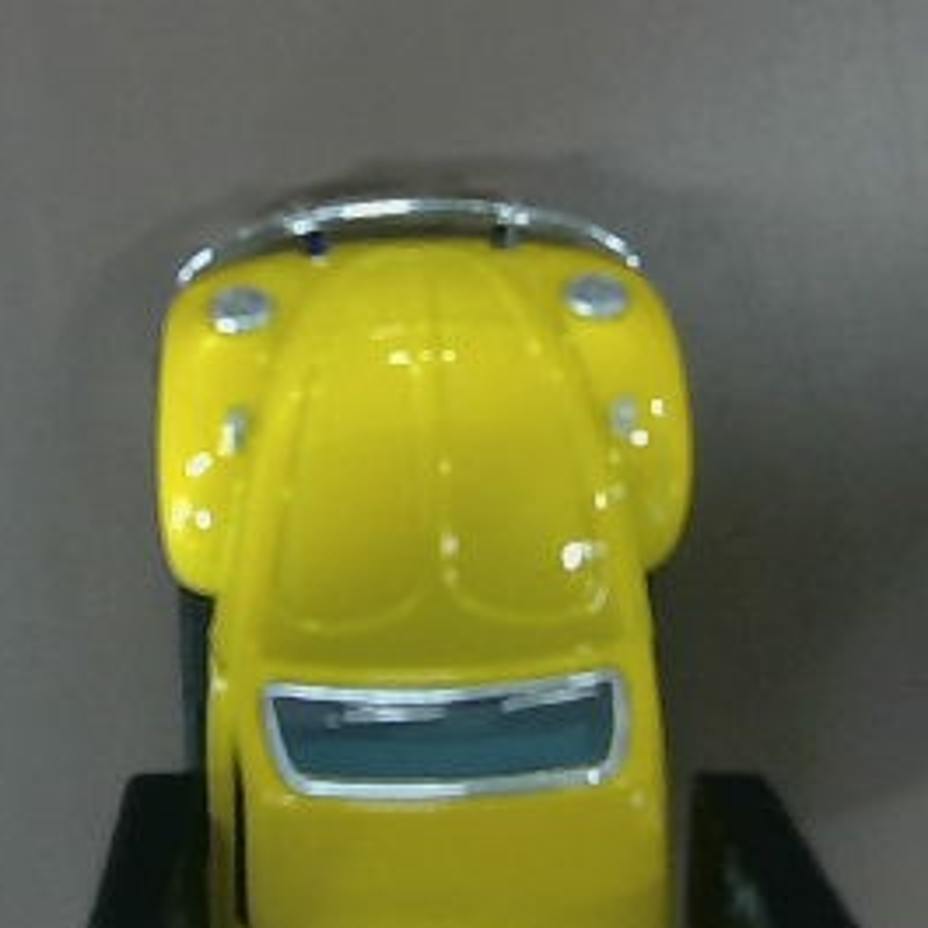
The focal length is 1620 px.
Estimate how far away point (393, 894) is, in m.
0.14
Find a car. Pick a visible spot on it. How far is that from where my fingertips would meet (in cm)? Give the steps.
Where the fingertips would meet: pixel (446, 867), depth ≈ 16.0 cm
Car: pixel (425, 428), depth ≈ 14.7 cm
Ahead = object depth - fingertip depth = 14.7 - 16.0 = -1.3 cm
Right of the fingertips ≈ -0.3 cm
Down from the fingertips ≈ -4.5 cm
Distance = sqrt(ahead^2 + right^2 + down^2) = sqrt((-1.3)^2 + (-0.3)^2 + (-4.5)^2) = 4.7 cm
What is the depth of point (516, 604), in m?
0.14
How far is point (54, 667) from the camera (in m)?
0.17
